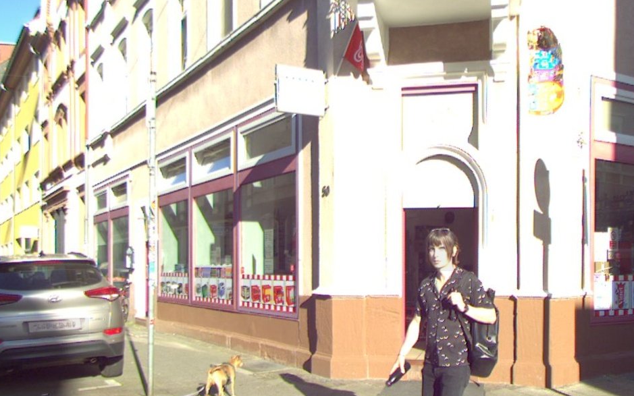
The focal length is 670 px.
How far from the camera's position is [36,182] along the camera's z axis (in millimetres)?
32896

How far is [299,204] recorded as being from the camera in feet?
30.7

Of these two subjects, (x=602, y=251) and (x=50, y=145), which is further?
(x=50, y=145)

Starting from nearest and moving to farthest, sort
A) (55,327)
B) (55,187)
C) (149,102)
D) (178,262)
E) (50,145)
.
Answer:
(149,102)
(55,327)
(178,262)
(55,187)
(50,145)

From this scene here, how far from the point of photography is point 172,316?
46.0 ft

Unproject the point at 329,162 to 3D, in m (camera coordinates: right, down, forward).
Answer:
(0.17, -0.42, 8.59)

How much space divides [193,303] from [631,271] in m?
7.93

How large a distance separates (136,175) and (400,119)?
993cm

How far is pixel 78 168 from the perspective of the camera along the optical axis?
75.5 feet

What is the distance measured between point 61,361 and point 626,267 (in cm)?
735

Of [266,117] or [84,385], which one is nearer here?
[84,385]

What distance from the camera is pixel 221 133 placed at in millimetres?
11955

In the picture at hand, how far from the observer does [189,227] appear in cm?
1319

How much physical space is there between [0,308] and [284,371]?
3.50 metres

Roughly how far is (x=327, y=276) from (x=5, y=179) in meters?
40.7

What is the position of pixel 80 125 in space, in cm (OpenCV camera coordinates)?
(-788, -227, 2295)

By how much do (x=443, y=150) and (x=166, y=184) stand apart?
8418mm

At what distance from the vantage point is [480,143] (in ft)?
26.7

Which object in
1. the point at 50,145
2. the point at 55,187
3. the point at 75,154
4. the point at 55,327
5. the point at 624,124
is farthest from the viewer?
the point at 50,145

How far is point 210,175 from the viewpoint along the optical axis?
40.4ft

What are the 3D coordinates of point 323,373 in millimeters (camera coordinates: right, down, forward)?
(85, 2148, 8368)

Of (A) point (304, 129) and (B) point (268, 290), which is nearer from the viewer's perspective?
(A) point (304, 129)

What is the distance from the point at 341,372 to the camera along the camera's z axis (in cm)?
815
